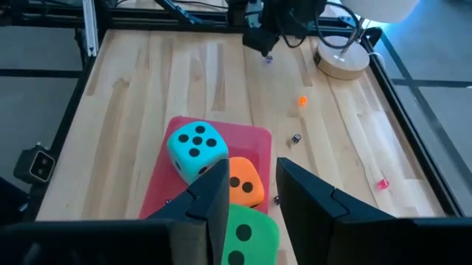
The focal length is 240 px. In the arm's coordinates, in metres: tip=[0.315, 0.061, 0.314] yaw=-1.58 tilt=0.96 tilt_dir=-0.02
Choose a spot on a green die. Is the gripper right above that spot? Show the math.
Green die: pixel (247, 235)
Going straight down, the gripper lands at: (240, 240)
Error right in the image ≈ 0.007 m
Error up in the image ≈ 0.004 m
Image right, in the arm's axes = (cos(yaw), sin(yaw)) = (cos(-1.58), sin(-1.58)) = (-0.009, -1.000)
Image up, in the arm's axes = (-sin(yaw), cos(yaw)) = (1.000, -0.009)
Move = error right * image right + error up * image up = 0.007 * (-0.009, -1.000) + 0.004 * (1.000, -0.009) = (0.004, -0.007) m
New position = tip + move = (0.315, 0.061) + (0.004, -0.007) = (0.319, 0.054) m
Distance to move = sqrt(0.004^2 + (-0.007)^2) = 0.008 m
Lined up (within 0.02 m)? 0.008 < 0.02, so yes
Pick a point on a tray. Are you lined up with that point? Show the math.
Tray: pixel (164, 177)
Going straight down, the gripper lands at: (240, 240)
Error right in the image ≈ -0.132 m
Error up in the image ≈ 0.131 m
Image right, in the arm's axes = (cos(yaw), sin(yaw)) = (cos(-1.58), sin(-1.58)) = (-0.009, -1.000)
Image up, in the arm's axes = (-sin(yaw), cos(yaw)) = (1.000, -0.009)
Move = error right * image right + error up * image up = -0.132 * (-0.009, -1.000) + 0.131 * (1.000, -0.009) = (0.132, 0.131) m
New position = tip + move = (0.315, 0.061) + (0.132, 0.131) = (0.447, 0.192) m
Distance to move = sqrt(0.132^2 + 0.131^2) = 0.186 m
Lined up (within 0.02 m)? 0.186 >= 0.02, so no
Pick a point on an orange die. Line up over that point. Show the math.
Orange die: pixel (245, 181)
Going straight down, the gripper lands at: (240, 240)
Error right in the image ≈ 0.011 m
Error up in the image ≈ 0.096 m
Image right, in the arm's axes = (cos(yaw), sin(yaw)) = (cos(-1.58), sin(-1.58)) = (-0.009, -1.000)
Image up, in the arm's axes = (-sin(yaw), cos(yaw)) = (1.000, -0.009)
Move = error right * image right + error up * image up = 0.011 * (-0.009, -1.000) + 0.096 * (1.000, -0.009) = (0.096, -0.012) m
New position = tip + move = (0.315, 0.061) + (0.096, -0.012) = (0.411, 0.049) m
Distance to move = sqrt(0.096^2 + (-0.012)^2) = 0.097 m
Lined up before the move (within 0.02 m)? 0.097 >= 0.02, so no
